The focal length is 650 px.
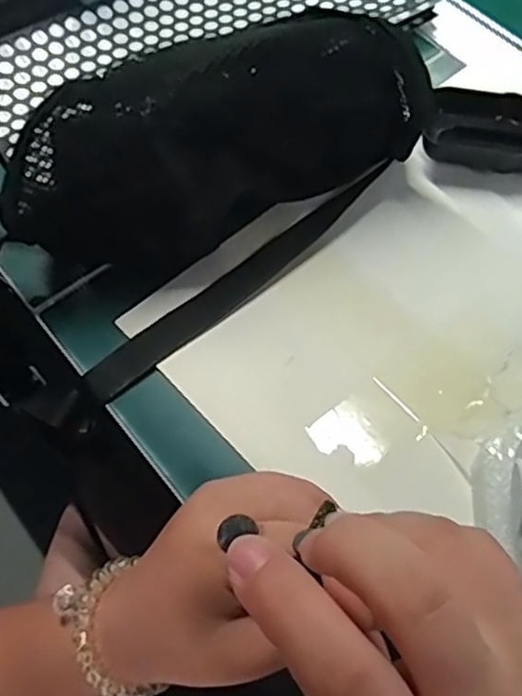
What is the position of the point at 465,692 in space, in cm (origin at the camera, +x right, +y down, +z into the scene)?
(4.6, 7.8, 13.6)

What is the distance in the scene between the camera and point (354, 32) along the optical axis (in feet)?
1.202

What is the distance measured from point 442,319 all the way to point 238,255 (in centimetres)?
13.2

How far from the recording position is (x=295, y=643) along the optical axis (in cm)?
13.3

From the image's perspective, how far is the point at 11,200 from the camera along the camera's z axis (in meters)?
0.378

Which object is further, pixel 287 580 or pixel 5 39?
pixel 5 39

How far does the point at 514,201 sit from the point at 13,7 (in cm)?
37.1

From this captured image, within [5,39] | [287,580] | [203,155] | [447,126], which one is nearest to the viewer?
[287,580]

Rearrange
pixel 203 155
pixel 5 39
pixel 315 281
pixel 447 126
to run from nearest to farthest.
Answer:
pixel 203 155
pixel 315 281
pixel 447 126
pixel 5 39

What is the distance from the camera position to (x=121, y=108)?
0.393 m

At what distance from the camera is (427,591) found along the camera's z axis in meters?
0.134

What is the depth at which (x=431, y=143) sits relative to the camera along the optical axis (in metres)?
0.423

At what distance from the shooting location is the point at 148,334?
395mm

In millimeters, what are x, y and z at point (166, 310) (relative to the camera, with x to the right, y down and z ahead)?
(-55, -21, 404)

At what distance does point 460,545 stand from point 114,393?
260 millimetres

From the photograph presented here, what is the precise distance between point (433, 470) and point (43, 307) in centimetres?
25.4

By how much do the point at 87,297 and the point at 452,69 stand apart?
1.011ft

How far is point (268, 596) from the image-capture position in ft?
0.455

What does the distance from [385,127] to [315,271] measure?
0.094 meters

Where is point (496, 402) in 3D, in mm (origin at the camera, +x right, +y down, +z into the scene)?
(129, 29, 341)

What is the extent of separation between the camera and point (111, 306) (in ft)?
1.351

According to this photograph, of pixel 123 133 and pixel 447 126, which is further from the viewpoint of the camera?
pixel 447 126

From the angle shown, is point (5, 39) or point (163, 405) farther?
point (5, 39)
